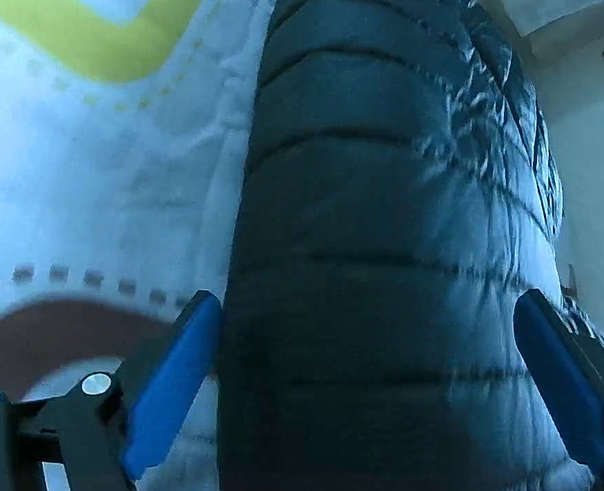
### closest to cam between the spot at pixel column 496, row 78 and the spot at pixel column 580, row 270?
The spot at pixel column 496, row 78.

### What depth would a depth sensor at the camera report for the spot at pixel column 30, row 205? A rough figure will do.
4 in.

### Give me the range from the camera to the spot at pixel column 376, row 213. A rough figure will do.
5 in.

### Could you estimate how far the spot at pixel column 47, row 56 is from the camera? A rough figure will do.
5 in.

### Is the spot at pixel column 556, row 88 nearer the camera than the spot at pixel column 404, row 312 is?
No.

